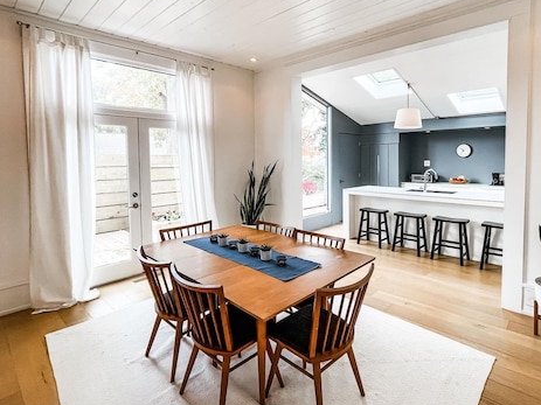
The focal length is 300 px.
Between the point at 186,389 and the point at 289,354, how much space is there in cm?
72

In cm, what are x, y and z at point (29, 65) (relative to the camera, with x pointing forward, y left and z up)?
(300, 225, 131)

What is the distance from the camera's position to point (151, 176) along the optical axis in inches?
158

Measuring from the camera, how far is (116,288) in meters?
3.72

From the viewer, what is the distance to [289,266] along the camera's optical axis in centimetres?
218

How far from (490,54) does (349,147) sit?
11.9ft

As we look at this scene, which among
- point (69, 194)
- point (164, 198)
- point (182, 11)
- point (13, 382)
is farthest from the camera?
point (164, 198)

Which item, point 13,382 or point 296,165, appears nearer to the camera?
point 13,382

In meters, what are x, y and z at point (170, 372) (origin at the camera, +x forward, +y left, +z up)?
(2.27, 0.66, -1.14)

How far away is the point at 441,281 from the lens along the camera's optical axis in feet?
11.3

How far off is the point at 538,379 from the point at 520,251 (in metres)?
1.06

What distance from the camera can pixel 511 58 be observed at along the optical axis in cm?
237

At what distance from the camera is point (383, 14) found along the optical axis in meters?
2.73

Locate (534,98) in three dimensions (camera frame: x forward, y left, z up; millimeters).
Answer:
(2300, -2241, 884)

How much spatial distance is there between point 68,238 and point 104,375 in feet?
5.35

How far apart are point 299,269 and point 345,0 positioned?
7.53ft

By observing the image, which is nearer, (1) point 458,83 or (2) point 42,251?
(2) point 42,251

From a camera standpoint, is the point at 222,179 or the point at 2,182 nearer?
the point at 2,182

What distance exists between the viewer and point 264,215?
488 cm

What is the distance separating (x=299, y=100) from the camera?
4.37m

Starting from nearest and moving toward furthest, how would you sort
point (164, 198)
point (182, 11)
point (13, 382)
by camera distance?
point (13, 382)
point (182, 11)
point (164, 198)

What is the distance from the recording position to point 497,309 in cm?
276

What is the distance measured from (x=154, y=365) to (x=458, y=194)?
14.0 feet
